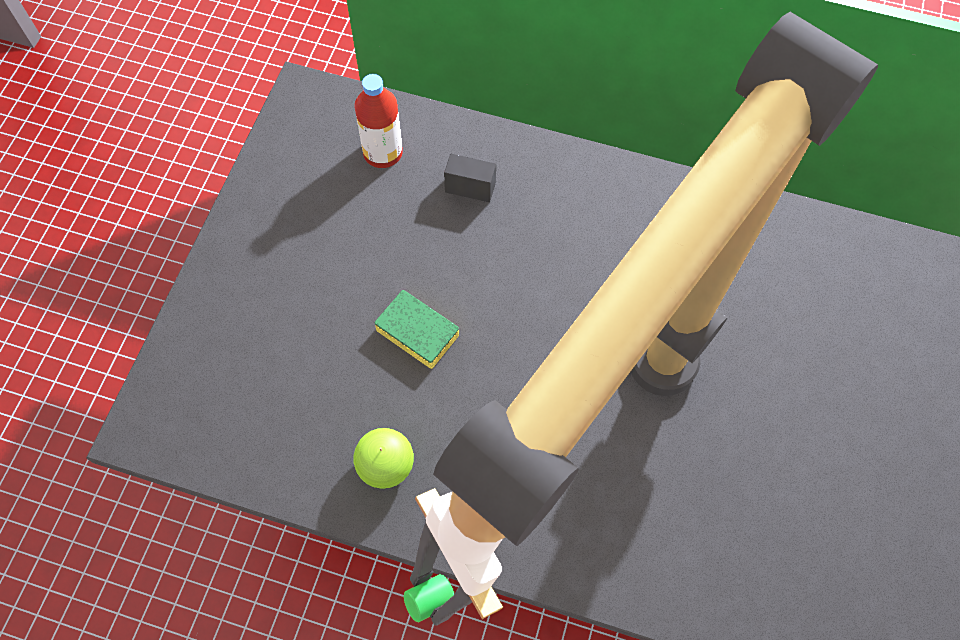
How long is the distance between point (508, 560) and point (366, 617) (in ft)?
2.173

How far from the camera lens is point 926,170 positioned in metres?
1.794

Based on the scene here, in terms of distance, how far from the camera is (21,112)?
2318 millimetres

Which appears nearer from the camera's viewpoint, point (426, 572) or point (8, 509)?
point (426, 572)

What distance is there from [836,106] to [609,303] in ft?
0.792

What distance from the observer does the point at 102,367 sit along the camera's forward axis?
2.039 meters

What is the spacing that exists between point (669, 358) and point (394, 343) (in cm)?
41.0

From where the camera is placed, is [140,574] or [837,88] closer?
[837,88]

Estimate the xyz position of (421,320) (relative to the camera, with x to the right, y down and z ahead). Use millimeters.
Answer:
(-88, 1, 1390)

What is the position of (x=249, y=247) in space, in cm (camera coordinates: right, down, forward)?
(-36.7, -11.5, 147.3)

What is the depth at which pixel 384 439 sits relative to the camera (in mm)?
1267

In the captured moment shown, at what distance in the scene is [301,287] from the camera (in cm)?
144.4

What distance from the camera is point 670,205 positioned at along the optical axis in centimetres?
74.4

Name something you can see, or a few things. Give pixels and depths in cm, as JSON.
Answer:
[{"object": "cylinder", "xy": [427, 597], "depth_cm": 92.9}, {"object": "bottle", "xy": [378, 123], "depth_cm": 142.6}]

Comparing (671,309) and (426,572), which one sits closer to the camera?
(671,309)

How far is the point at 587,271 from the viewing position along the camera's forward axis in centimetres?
146.0

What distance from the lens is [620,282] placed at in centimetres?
72.6

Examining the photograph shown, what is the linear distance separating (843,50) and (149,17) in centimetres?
214.3
